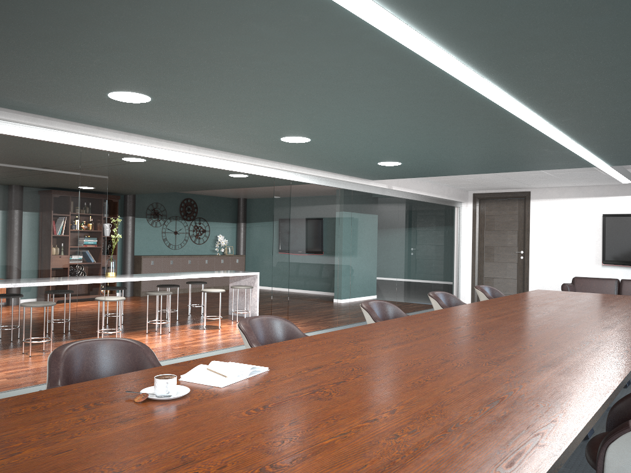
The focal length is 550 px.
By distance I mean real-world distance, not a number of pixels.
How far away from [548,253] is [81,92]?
8249mm

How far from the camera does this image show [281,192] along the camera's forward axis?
20.1 feet

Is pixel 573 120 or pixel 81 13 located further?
pixel 573 120

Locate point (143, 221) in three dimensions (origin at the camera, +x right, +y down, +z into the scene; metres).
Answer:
(-3.62, -0.32, 11.53)

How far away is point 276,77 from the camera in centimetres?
284

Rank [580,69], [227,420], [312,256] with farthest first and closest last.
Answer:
[312,256] → [580,69] → [227,420]

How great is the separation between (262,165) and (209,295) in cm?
640

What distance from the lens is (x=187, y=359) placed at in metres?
5.05

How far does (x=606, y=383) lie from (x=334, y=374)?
95cm

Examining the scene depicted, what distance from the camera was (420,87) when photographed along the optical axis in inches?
117

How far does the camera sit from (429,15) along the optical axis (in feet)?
6.68

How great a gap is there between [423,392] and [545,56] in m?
1.64

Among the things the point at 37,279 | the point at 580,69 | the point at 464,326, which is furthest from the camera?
the point at 37,279

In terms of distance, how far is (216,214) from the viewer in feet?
43.2

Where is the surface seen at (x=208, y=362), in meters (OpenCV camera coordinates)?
(-0.41, 0.49, 2.10)

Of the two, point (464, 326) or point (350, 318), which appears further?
point (350, 318)

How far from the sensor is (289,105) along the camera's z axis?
3417 millimetres

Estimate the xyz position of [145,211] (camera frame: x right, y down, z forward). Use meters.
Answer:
(-3.60, -0.53, 11.55)

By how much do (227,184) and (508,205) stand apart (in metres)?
5.04

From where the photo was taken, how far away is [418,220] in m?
8.82

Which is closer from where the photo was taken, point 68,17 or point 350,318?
point 68,17

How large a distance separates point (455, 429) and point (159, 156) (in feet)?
13.1

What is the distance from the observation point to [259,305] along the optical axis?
393 inches
